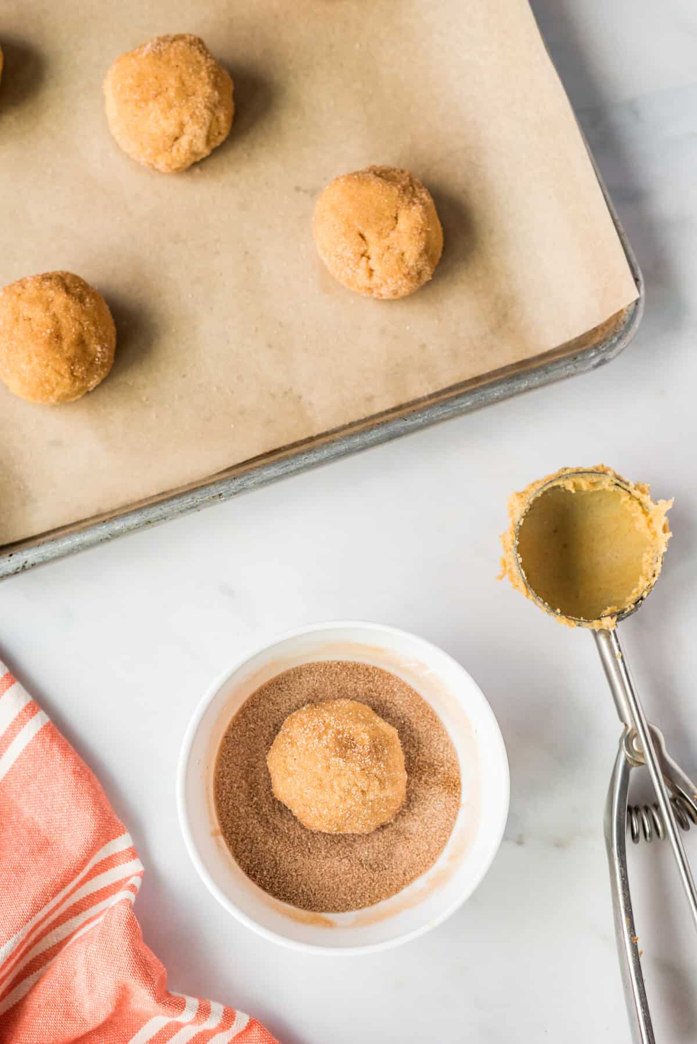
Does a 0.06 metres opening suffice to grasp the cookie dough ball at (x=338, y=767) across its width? Yes
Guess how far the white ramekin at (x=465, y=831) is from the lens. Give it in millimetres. 362 millimetres
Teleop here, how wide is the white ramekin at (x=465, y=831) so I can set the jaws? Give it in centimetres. 9.5 centimetres
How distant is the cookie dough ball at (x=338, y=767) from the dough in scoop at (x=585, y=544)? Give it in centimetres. 9.7 centimetres
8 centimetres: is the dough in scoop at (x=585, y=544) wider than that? No
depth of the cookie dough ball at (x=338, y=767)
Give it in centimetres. 35.2 centimetres
